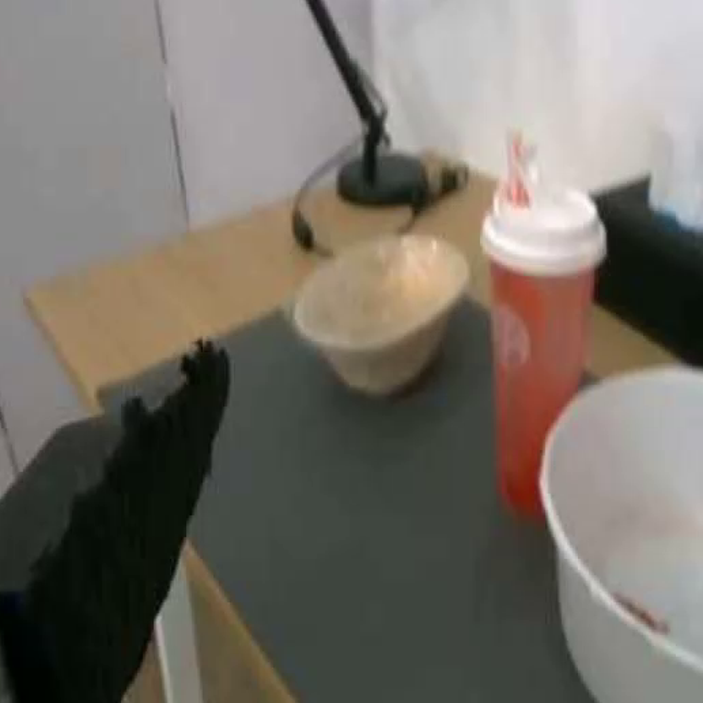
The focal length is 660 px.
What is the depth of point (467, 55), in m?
1.111
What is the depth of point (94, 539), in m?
0.080
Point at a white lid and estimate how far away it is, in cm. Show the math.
Position in the image: (554, 235)
Edges: (481, 234), (604, 232)
Size in the image = √((604 - 481)² + (234 - 232)²) = 123 px
Actual size ≈ 8.5 cm
Depth = focal length × actual size / size in the image = 660 × 8.5 / 123 = 45.6 cm
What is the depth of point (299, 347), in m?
0.714
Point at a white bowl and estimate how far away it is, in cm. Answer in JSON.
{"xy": [686, 514], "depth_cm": 51.9}
